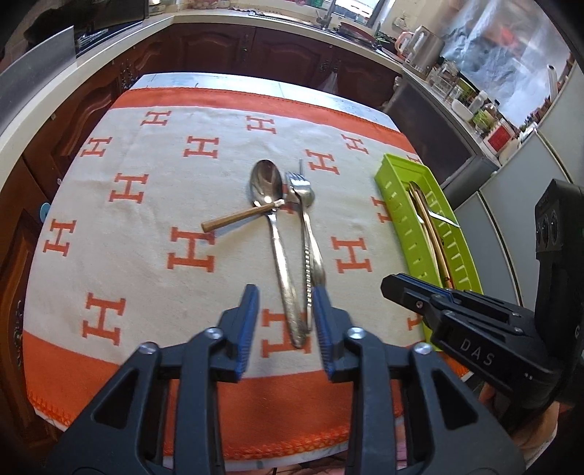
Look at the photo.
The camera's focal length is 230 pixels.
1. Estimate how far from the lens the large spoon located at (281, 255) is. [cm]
Roughly 22.4 centimeters
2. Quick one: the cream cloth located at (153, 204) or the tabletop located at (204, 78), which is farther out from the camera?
The tabletop
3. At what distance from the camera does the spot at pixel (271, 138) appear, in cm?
Roughly 31.8 centimeters
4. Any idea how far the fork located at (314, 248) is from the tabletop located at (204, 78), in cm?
Roughly 43.2 centimeters
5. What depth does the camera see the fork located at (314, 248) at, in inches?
Roughly 9.5 inches
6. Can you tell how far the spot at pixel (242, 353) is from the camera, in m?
Roughly 0.072 meters
